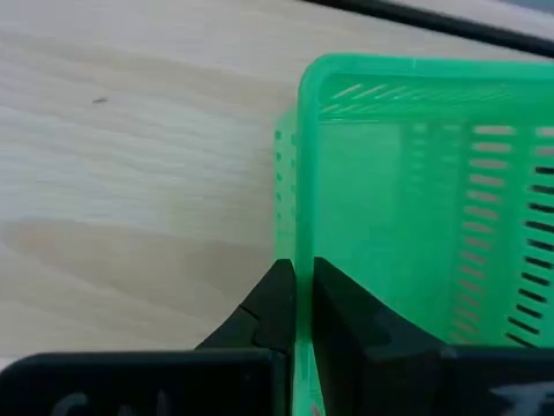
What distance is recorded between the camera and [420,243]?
193 millimetres

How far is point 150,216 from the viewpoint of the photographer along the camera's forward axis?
187 mm

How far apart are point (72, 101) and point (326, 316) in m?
0.164

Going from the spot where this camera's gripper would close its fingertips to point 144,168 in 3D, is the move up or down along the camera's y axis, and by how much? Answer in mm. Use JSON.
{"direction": "up", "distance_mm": 40}

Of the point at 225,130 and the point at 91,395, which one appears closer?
the point at 91,395

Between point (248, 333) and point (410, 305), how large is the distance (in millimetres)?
154

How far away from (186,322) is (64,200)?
0.289 ft

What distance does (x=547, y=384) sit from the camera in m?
0.037

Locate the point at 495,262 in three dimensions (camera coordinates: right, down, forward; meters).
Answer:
(0.104, 0.026, 0.181)

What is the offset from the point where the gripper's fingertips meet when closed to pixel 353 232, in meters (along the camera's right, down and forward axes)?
(0.032, -0.008, 0.076)

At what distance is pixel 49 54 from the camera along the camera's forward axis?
0.173 m

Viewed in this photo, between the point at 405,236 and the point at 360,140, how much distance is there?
0.177 feet

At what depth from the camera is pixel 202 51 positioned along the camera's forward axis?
18.4cm

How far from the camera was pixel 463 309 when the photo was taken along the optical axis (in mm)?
196

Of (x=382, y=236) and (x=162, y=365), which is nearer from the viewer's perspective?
(x=162, y=365)

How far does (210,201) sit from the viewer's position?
0.192m

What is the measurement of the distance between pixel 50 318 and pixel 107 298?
3.1 cm

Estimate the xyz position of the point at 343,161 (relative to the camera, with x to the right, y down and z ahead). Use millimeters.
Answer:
(31, -22, 180)

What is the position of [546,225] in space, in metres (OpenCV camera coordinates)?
(0.114, 0.008, 0.162)

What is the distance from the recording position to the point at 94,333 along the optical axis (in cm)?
19.1

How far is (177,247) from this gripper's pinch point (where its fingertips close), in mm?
100

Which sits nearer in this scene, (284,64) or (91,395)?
(91,395)

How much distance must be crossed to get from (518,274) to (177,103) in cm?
17.9

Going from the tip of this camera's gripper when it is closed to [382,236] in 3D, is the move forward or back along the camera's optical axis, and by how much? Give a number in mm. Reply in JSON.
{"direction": "forward", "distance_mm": 79}

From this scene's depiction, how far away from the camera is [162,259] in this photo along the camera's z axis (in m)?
0.191
